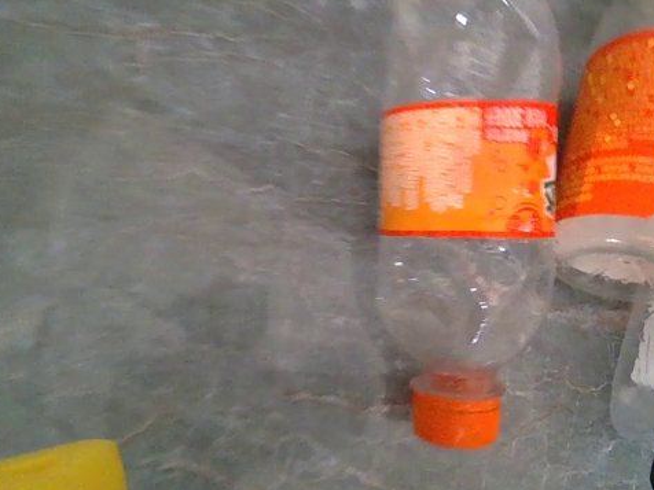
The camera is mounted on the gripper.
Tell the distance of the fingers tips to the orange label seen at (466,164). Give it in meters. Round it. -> 0.09 m
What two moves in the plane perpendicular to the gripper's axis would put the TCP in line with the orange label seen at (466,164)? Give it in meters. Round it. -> right by 0.02 m, up by 0.03 m
